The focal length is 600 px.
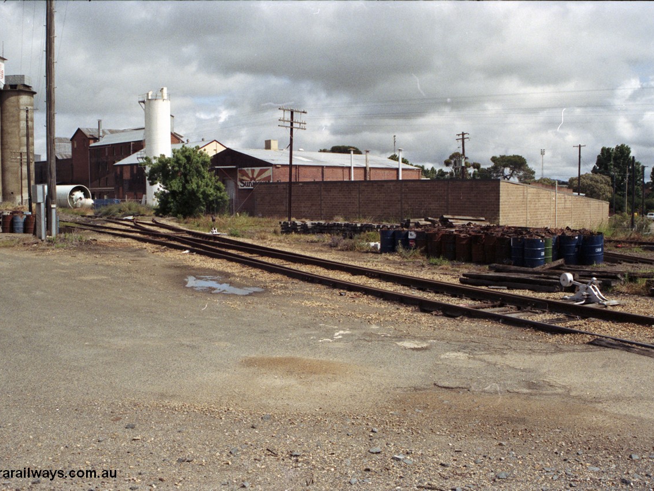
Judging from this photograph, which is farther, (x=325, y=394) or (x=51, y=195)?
(x=51, y=195)

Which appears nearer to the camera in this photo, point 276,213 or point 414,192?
point 414,192

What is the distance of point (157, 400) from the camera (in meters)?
5.77

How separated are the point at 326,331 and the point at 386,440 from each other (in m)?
4.09

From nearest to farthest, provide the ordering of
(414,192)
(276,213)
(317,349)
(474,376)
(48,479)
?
(48,479), (474,376), (317,349), (414,192), (276,213)

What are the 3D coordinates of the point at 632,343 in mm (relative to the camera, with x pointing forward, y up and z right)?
(7826, -1276, 3983)

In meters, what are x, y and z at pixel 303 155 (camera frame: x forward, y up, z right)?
(62.51, 9.41, -2.50)

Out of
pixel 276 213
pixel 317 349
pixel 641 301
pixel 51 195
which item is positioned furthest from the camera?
pixel 276 213

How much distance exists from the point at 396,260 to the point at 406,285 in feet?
17.3

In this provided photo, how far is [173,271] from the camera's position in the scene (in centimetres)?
1557

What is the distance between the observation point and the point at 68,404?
5.62 m

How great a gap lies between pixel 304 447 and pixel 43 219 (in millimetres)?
20743

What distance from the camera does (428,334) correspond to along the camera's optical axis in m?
8.80

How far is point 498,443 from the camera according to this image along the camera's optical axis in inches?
191

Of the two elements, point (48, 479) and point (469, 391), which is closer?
point (48, 479)

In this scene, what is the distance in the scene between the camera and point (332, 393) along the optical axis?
238 inches

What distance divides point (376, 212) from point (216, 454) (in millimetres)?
33630

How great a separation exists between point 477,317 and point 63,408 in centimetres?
661

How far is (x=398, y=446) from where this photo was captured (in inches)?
189

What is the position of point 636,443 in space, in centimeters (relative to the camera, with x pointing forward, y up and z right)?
(482, -159, 249)

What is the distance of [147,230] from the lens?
90.5 feet

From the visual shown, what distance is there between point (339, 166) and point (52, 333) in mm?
52882

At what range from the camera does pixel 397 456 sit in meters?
4.63
